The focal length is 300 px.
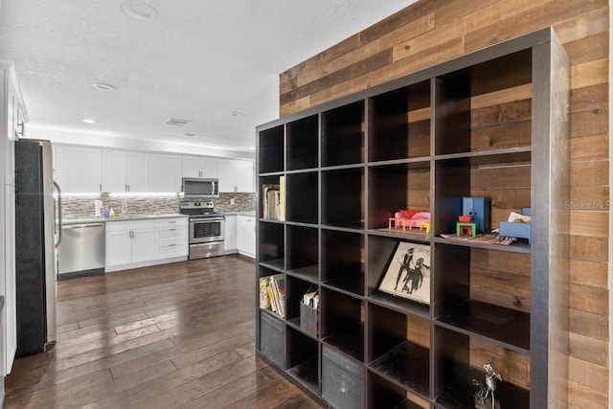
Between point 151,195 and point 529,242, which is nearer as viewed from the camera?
point 529,242

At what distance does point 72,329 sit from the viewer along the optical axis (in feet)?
9.93

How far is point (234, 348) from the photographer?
2.68 metres

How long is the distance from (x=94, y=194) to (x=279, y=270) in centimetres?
495

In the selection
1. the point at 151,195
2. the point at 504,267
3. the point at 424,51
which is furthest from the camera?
the point at 151,195

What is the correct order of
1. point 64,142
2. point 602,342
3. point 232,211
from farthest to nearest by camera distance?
point 232,211 > point 64,142 > point 602,342

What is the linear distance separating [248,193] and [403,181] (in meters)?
6.22

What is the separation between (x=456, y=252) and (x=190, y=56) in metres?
2.33

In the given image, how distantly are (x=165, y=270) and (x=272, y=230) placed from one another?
3722mm

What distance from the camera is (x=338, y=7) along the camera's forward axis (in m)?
1.73

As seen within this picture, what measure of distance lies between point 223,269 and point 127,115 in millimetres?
2903

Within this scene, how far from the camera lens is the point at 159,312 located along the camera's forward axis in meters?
3.45

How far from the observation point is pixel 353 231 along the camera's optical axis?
1.70 meters

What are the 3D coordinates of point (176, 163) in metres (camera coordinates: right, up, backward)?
(-2.67, 0.85, -6.14)

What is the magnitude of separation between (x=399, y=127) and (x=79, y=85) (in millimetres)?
3080

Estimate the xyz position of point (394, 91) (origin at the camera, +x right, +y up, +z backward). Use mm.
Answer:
(441, 568, -1501)

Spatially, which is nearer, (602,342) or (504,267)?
(602,342)

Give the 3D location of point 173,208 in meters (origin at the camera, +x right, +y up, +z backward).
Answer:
(-2.87, -0.08, -6.45)

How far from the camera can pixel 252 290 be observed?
4227 millimetres

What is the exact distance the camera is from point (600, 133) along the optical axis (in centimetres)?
113

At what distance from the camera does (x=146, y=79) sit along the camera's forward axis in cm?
280

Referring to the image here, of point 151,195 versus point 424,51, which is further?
point 151,195

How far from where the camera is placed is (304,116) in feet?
6.63
